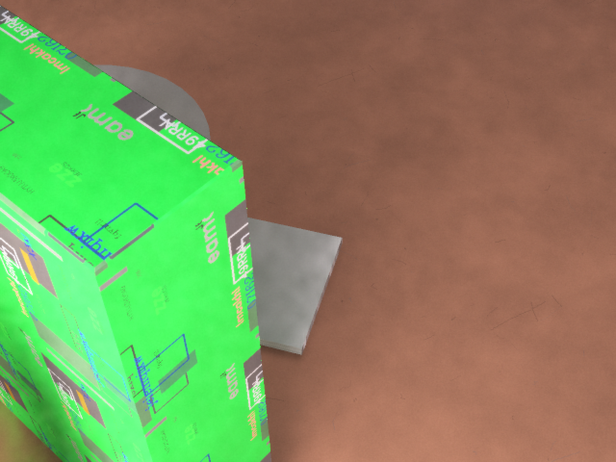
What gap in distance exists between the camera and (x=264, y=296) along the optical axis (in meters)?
0.527

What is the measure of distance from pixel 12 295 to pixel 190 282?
81mm

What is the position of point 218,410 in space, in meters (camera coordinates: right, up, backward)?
(-0.035, -0.069, -0.350)

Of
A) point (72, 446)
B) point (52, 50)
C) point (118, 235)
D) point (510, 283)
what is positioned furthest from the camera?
point (510, 283)

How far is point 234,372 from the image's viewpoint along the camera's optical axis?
344 millimetres

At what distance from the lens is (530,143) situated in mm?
617

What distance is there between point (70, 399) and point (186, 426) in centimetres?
5.8

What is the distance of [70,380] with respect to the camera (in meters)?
0.344

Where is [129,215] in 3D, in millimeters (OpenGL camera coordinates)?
(-51, 5, -260)

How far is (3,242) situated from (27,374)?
0.121m

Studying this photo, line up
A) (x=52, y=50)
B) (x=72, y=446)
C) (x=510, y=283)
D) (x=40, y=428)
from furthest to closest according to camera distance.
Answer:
(x=510, y=283), (x=40, y=428), (x=72, y=446), (x=52, y=50)

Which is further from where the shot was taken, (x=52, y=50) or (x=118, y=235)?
(x=52, y=50)

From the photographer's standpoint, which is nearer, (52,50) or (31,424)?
(52,50)

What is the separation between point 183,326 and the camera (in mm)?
298

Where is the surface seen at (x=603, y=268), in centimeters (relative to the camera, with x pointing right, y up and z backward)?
(17.8, -2.2, -54.5)

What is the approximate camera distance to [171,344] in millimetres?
298

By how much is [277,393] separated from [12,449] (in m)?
0.141

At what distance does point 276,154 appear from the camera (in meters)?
0.614

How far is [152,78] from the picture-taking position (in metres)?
0.645

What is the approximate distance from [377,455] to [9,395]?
190 millimetres

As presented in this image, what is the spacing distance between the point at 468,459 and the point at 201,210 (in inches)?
10.07

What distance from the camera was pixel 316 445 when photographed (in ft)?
1.547
